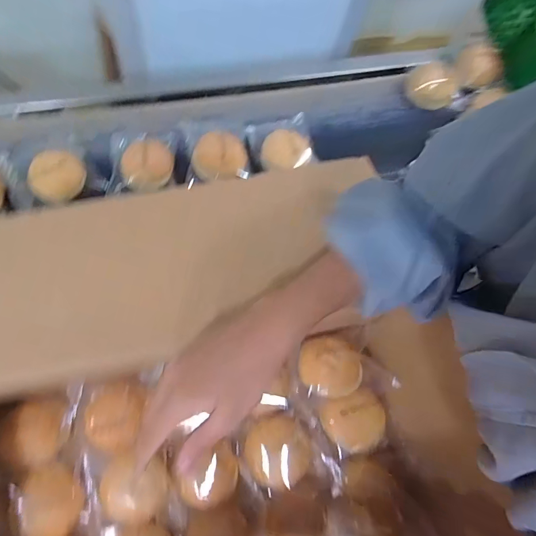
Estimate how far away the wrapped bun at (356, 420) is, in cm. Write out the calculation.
Edges: (324, 432), (384, 409)
True span ≈ 9.9 cm
Span in pixels = √((384 − 324)² + (432 − 409)²) = 64 px
Focal length ≈ 350 px
Depth = focal length × true span ÷ span in pixels = 350 × 9.9 ÷ 64 = 54.1 cm
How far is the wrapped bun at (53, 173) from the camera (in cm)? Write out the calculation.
Edges: (27, 176), (86, 176)
True span ≈ 10.8 cm
Span in pixels = 86 − 27 = 59 px
Depth = focal length × true span ÷ span in pixels = 350 × 10.8 ÷ 59 = 64.1 cm
